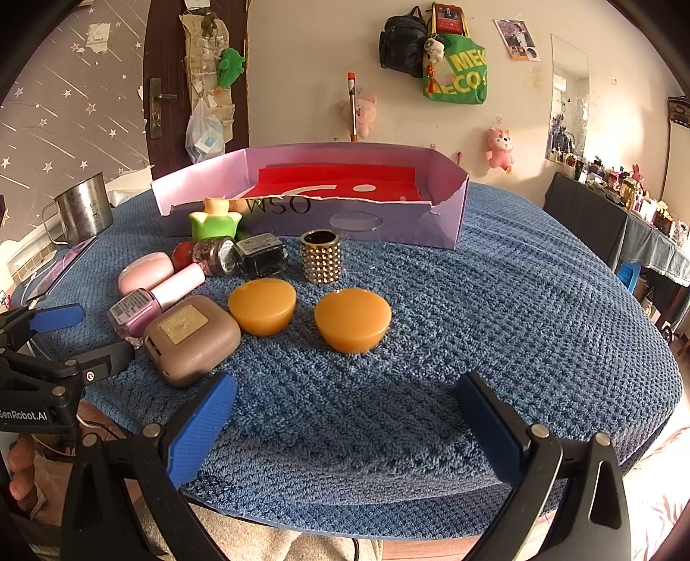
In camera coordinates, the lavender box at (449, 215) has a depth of 196 mm.
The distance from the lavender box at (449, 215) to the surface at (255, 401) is 191 mm.
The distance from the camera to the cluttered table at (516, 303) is 159 mm.
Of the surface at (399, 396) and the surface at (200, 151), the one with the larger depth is the surface at (200, 151).
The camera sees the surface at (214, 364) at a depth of 115 mm.
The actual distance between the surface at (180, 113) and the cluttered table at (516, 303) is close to 1261 mm.
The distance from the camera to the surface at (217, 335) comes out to 117 mm.
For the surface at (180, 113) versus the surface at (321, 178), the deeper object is the surface at (180, 113).
